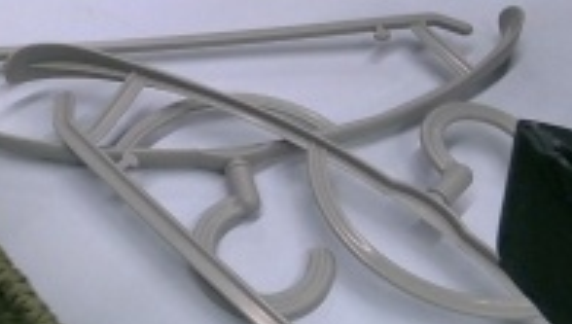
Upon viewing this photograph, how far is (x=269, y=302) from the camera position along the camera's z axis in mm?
276

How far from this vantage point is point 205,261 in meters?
0.28

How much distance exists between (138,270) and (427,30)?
0.800 feet

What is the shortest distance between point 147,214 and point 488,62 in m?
0.23

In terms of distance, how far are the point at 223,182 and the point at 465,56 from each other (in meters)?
0.20

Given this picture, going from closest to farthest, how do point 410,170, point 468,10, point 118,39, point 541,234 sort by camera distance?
1. point 541,234
2. point 410,170
3. point 118,39
4. point 468,10

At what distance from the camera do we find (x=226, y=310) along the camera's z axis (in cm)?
27.4

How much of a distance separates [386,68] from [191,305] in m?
0.21

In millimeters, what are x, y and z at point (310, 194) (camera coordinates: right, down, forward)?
(11, 16, 326)

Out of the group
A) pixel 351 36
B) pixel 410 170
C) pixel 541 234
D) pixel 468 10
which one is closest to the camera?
pixel 541 234

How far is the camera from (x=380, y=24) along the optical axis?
0.41m

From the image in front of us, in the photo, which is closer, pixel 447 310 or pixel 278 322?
pixel 278 322

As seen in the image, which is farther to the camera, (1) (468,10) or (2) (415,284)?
(1) (468,10)

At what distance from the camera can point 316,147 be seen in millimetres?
324

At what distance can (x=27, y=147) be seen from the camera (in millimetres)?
307

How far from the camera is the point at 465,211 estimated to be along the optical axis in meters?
0.34

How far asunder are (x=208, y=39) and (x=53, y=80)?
0.323 ft

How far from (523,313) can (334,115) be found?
0.460 ft

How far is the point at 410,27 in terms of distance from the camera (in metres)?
0.42

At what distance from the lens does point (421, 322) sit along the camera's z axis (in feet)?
0.94

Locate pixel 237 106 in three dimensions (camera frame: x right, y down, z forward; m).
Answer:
(-0.026, -0.029, 0.334)

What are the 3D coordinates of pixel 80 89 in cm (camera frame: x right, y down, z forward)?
(-11.9, -4.2, 35.3)
